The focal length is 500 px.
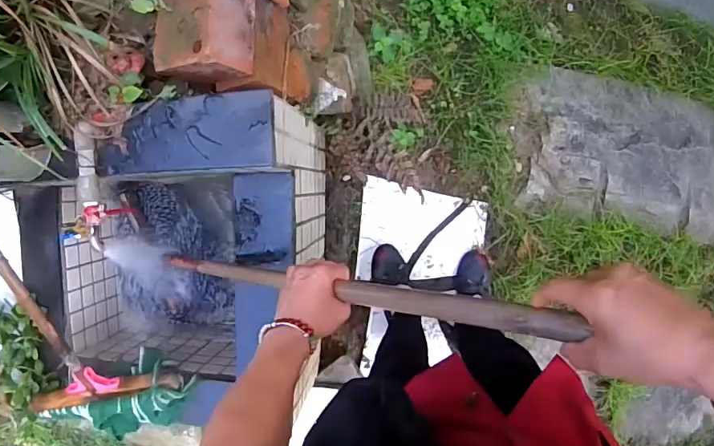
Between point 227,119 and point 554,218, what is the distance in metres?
1.03

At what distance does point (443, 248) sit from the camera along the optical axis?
1.37 m

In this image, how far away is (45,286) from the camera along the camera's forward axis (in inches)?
37.58

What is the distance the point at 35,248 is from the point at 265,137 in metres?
0.66

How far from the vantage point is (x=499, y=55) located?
131.3 centimetres

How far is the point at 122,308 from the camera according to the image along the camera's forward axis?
3.873 feet

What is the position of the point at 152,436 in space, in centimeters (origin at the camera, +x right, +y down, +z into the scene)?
(-61.9, 67.2, 134.7)

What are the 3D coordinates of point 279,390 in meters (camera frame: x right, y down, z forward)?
(-0.069, 0.157, 0.443)

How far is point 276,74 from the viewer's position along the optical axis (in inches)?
32.60

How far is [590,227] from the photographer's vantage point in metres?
1.38

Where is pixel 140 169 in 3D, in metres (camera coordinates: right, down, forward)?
(-0.336, -0.091, 0.725)

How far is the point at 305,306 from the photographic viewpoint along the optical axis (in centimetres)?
54.0

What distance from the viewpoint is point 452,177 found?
1.34 metres

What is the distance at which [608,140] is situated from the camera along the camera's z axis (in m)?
1.40
